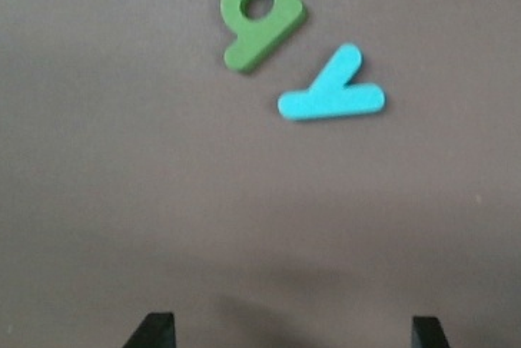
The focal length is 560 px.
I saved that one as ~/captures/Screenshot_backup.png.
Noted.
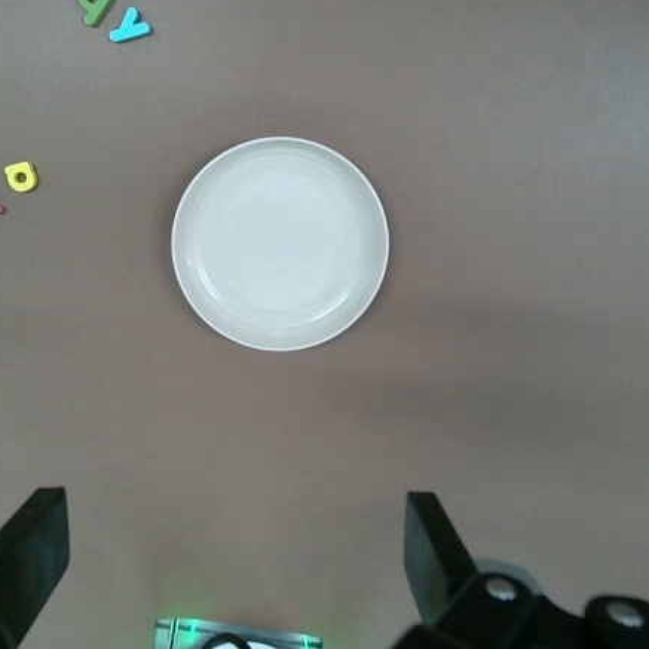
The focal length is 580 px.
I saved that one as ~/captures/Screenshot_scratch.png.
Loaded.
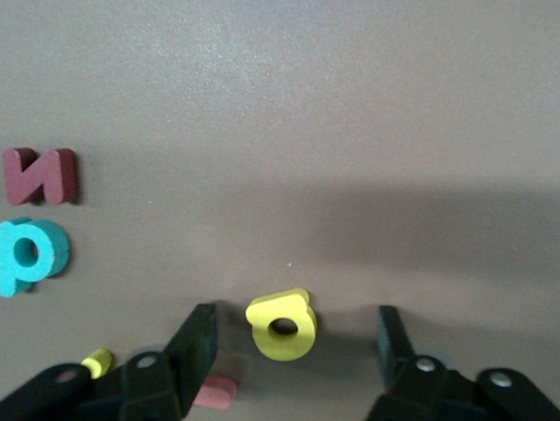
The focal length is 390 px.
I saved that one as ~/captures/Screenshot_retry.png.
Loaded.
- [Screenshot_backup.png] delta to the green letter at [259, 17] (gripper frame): 0.6 in left / 3.9 in up / 1.5 in forward
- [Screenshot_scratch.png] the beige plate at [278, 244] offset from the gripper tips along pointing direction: 15.3 in
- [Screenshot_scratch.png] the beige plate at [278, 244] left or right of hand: right
